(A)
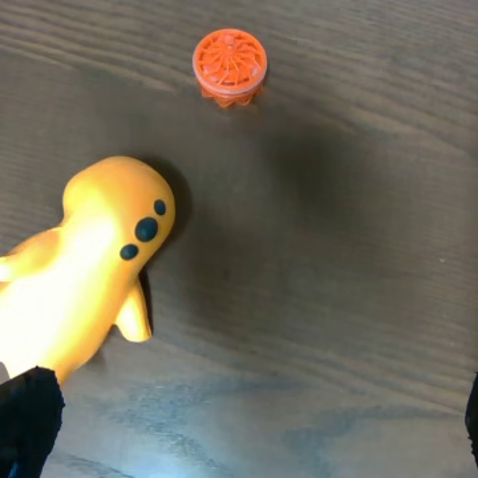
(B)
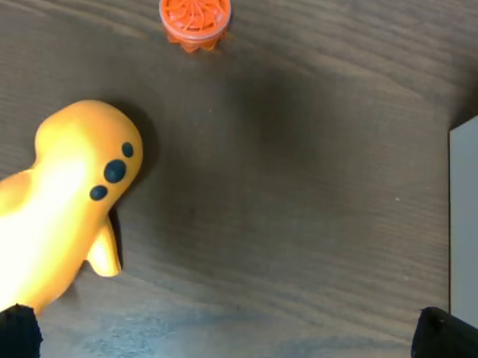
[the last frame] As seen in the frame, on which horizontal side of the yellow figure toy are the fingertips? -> right
